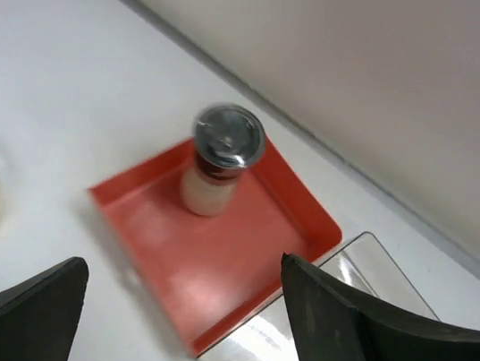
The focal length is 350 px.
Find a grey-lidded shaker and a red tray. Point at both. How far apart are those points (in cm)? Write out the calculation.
Grey-lidded shaker: at (222, 161), depth: about 28.7 cm
Red tray: at (177, 260), depth: about 38.5 cm
Gap across the image: about 10.0 cm
Depth gap = 38.5 - 28.7 = 9.8 cm
Total distance = sqrt(gap across the image^2 + depth gap^2) = sqrt(10.0^2 + 9.8^2) = 14.0 cm
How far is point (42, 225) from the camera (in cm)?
37.6
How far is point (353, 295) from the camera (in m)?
0.098
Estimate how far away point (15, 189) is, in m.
0.384
